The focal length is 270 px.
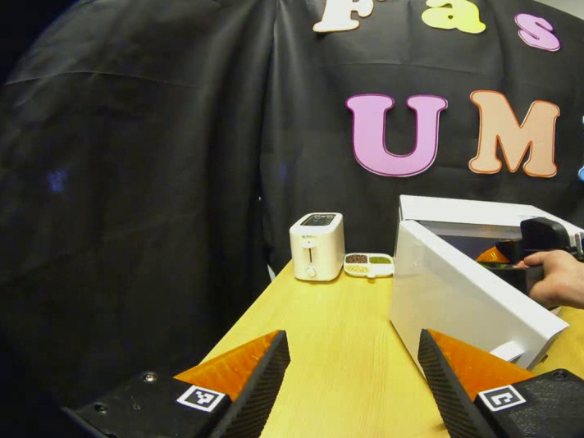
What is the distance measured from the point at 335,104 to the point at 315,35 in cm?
32.8

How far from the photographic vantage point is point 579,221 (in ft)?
1.536

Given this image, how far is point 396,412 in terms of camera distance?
252 millimetres

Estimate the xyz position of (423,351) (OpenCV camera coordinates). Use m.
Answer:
(0.073, 0.091, 0.122)

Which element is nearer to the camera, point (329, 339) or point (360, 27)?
point (329, 339)

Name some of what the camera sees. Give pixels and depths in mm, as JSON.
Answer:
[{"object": "light wooden table", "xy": [329, 379], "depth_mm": 345}, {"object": "white toaster", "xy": [317, 246], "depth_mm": 638}, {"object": "small divided dish", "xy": [368, 264], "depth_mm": 697}, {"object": "white microwave", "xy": [476, 280], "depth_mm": 204}]

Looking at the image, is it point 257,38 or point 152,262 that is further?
point 257,38

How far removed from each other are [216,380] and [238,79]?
83.3 cm

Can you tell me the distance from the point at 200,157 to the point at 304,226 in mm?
340

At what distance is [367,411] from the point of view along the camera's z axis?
0.266 metres

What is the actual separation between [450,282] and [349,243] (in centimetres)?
61.8

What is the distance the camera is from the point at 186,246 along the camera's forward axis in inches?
24.75

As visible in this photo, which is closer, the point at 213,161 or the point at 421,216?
the point at 421,216

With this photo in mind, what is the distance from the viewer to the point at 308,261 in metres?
0.657

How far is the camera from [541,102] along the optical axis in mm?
464

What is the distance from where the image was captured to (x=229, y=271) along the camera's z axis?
783 millimetres

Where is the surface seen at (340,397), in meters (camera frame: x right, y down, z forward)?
(0.053, 0.304, 0.304)

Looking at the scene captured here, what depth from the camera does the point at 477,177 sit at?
639 mm
